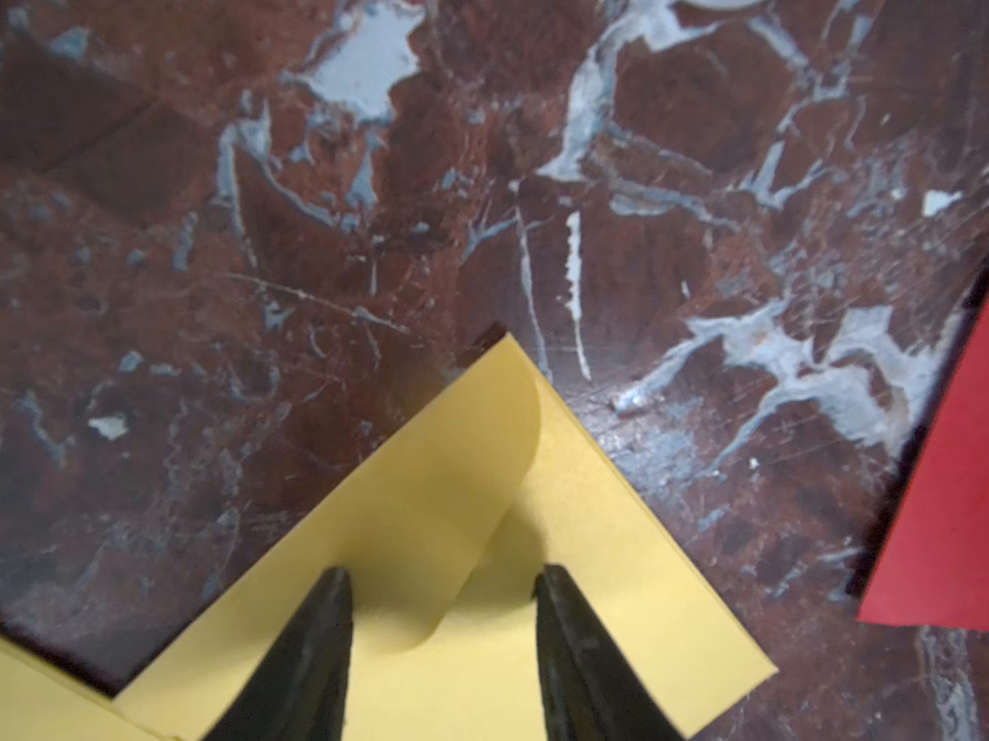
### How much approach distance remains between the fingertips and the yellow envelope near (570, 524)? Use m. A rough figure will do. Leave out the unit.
0.01

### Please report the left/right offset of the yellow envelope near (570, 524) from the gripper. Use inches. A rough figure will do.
1 right

